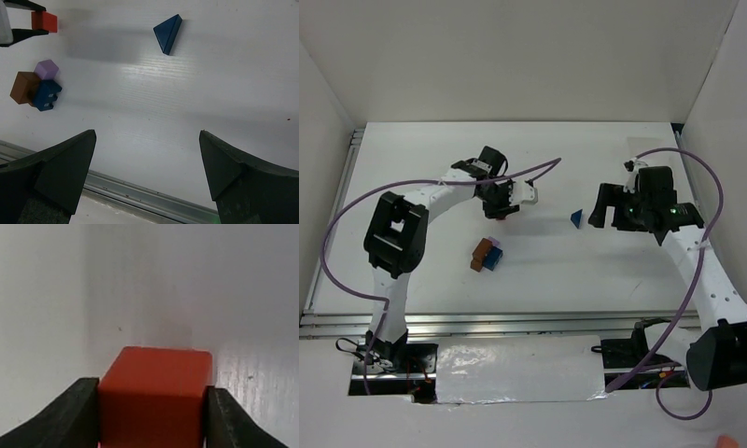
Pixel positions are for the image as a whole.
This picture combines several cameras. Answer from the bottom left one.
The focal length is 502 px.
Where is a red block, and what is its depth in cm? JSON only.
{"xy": [156, 413], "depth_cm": 13.6}
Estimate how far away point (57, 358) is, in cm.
18.7
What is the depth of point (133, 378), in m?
0.141
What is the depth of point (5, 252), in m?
0.176
